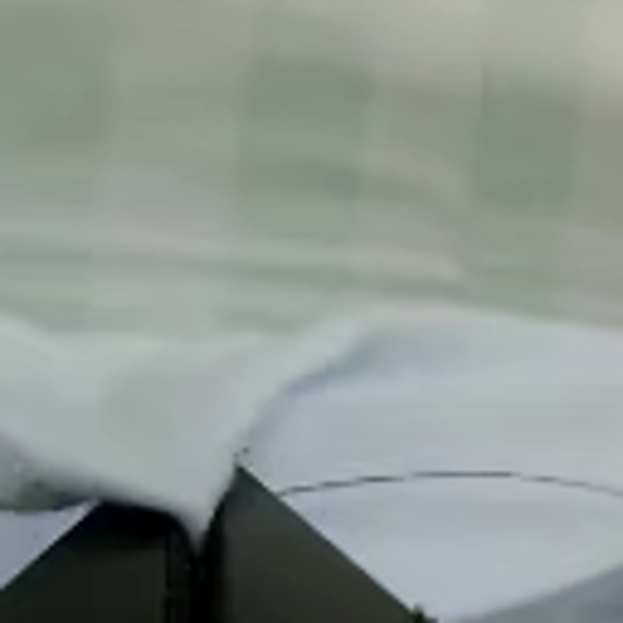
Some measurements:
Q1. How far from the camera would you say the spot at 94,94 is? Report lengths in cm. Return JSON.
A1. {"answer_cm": 30.2}

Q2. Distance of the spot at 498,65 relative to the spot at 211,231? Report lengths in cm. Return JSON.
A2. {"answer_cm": 10.7}

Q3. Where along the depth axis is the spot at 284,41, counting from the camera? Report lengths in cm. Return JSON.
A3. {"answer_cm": 32.6}

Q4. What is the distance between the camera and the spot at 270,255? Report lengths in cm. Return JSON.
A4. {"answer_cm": 32.9}

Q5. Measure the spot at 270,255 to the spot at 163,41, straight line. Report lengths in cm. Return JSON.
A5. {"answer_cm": 6.6}

